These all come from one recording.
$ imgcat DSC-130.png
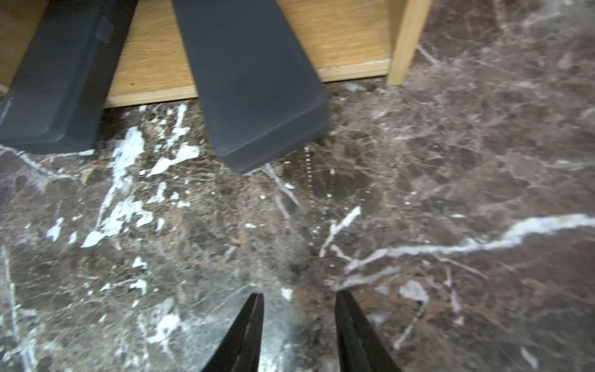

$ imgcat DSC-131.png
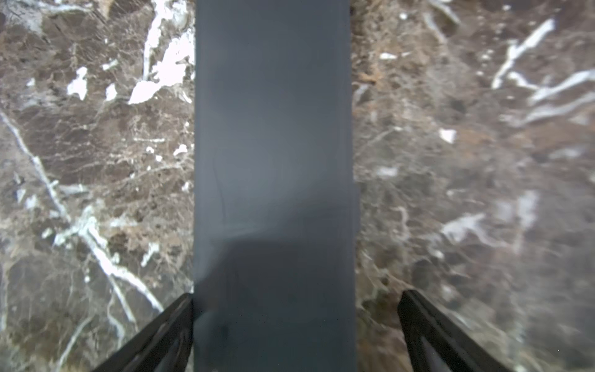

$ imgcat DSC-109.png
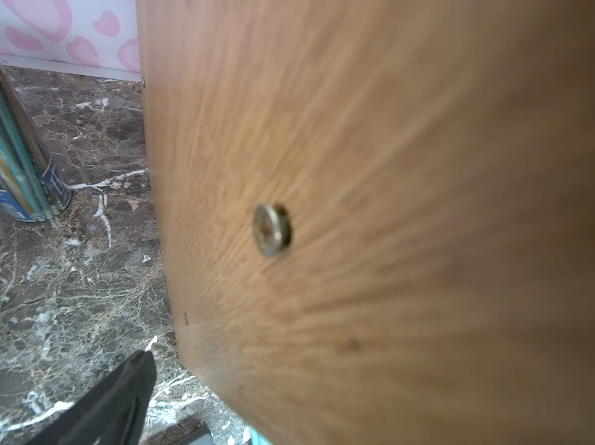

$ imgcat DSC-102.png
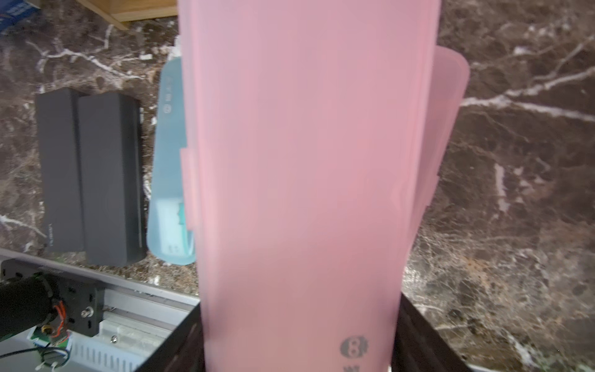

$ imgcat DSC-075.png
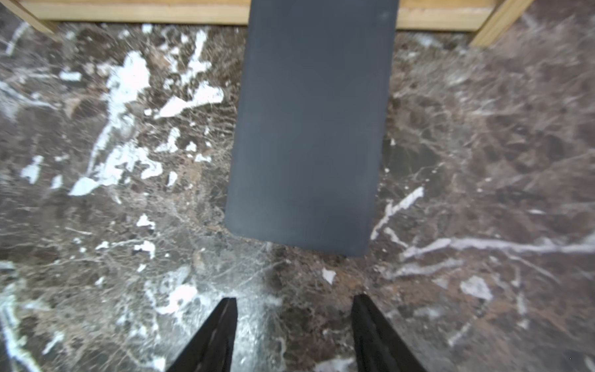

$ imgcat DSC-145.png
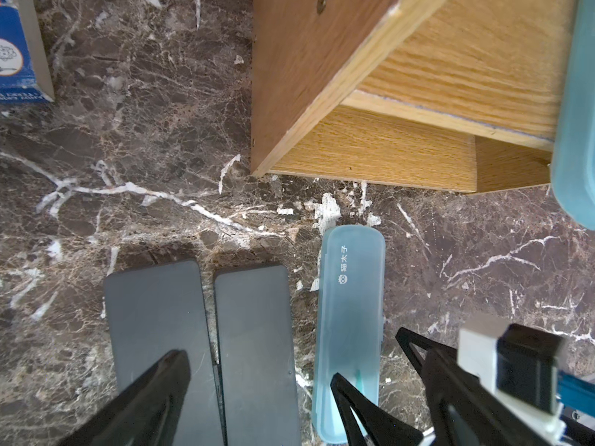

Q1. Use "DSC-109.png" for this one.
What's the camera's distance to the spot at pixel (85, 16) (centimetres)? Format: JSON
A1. {"answer_cm": 32.0}

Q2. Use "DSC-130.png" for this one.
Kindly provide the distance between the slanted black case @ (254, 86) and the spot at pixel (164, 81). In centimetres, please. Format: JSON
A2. {"answer_cm": 10.4}

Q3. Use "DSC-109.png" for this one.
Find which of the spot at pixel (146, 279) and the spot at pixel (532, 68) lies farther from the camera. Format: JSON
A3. {"answer": "spot at pixel (146, 279)"}

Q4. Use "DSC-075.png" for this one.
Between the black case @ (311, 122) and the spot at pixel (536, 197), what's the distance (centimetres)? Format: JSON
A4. {"answer_cm": 12.3}

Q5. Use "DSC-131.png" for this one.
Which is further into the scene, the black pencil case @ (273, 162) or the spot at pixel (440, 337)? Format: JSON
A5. {"answer": "black pencil case @ (273, 162)"}

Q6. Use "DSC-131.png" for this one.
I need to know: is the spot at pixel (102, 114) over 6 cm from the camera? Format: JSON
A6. {"answer": true}

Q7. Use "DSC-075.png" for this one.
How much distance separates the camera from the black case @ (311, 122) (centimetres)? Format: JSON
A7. {"answer_cm": 10.1}

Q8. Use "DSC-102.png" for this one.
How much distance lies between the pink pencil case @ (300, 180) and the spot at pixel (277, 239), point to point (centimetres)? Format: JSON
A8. {"answer_cm": 1.9}

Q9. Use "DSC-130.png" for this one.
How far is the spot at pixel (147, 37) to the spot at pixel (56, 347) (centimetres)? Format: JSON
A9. {"answer_cm": 24.6}

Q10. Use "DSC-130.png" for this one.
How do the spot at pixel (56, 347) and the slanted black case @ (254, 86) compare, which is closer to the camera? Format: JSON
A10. {"answer": "slanted black case @ (254, 86)"}

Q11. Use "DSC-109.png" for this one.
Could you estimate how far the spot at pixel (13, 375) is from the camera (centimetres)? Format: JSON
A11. {"answer_cm": 21.3}

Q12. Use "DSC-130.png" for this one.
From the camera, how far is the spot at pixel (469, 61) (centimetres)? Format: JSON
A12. {"answer_cm": 14.3}

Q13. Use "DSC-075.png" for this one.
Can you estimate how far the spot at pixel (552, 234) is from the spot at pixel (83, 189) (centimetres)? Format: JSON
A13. {"answer_cm": 27.4}

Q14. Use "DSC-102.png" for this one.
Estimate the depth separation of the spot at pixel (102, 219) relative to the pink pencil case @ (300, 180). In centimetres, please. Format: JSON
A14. {"answer_cm": 18.9}

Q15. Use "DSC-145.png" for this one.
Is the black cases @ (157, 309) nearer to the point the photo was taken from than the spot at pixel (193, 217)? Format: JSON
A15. {"answer": true}

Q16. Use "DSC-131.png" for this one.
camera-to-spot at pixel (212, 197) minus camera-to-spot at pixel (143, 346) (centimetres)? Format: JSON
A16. {"answer_cm": 4.1}

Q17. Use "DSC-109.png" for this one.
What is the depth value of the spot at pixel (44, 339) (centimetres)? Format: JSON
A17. {"answer_cm": 23.2}

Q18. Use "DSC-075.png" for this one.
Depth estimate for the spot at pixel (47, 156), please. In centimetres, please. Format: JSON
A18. {"answer_cm": 15.1}

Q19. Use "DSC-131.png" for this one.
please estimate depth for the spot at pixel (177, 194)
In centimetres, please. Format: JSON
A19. {"answer_cm": 11.9}

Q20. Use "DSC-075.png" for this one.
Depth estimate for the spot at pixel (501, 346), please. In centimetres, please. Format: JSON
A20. {"answer_cm": 11.0}

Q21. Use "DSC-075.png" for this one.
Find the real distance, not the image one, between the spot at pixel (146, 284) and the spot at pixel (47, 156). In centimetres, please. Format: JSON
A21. {"answer_cm": 11.7}

